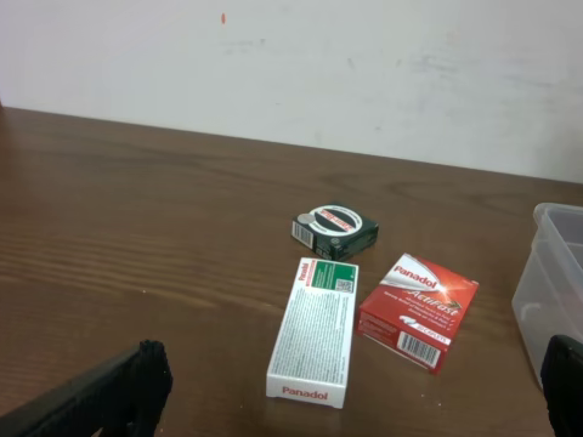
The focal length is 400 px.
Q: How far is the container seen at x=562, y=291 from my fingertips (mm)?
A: About 222 mm
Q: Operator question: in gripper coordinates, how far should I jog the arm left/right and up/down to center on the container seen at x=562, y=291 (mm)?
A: 145 mm to the right; 86 mm down
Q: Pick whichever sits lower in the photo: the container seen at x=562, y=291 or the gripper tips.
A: The gripper tips
